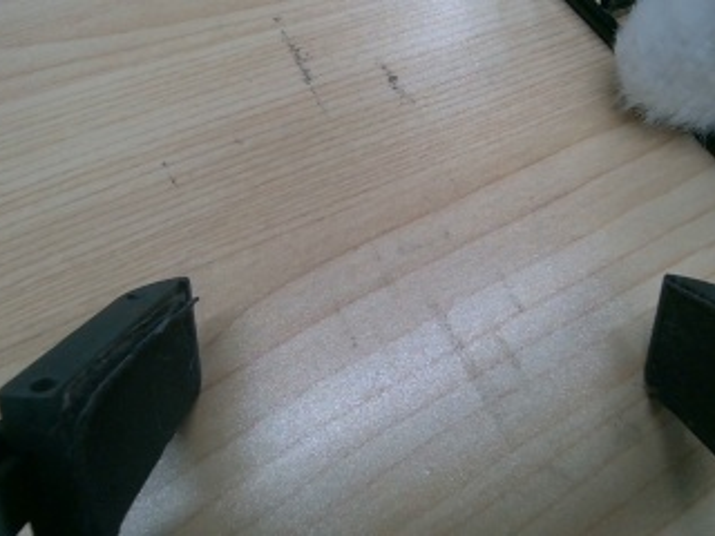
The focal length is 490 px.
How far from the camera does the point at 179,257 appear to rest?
0.378 ft

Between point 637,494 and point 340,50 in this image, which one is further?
point 340,50

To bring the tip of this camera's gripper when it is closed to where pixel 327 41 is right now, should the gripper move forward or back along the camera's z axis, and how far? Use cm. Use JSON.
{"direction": "forward", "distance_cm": 2.8}

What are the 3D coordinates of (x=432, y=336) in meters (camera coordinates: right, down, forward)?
(0.016, 0.015, 0.104)

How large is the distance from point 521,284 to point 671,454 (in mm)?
44

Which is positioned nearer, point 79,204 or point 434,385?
point 434,385

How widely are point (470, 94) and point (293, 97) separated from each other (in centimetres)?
4.8

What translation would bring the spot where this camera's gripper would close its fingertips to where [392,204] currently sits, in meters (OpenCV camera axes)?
(-0.004, -0.023, 0.005)

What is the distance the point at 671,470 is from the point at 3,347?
142 mm

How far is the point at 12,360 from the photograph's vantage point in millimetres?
107

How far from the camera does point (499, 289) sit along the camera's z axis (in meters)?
0.108

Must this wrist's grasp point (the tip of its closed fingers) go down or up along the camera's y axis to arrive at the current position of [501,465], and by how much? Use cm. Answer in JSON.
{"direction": "down", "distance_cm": 3.1}

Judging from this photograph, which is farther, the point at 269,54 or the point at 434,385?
the point at 269,54

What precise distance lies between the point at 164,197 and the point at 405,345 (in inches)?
2.76

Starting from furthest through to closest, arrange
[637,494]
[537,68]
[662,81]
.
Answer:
[537,68] → [662,81] → [637,494]

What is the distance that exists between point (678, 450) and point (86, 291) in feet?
0.428

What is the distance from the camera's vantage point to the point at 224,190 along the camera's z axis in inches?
4.80

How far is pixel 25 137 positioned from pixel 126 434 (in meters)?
0.105

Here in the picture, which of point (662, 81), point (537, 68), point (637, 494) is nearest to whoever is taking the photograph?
point (637, 494)

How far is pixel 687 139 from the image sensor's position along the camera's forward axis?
12.2 cm

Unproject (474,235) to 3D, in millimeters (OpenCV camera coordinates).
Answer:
(28, -8, 114)

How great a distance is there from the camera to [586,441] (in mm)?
94

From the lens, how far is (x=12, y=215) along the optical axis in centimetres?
12.2

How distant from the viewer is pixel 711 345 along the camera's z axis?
0.234 feet

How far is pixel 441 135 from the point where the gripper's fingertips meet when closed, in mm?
45

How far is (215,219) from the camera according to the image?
119 millimetres

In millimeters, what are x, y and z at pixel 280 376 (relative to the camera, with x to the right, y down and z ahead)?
(-16, 23, 103)
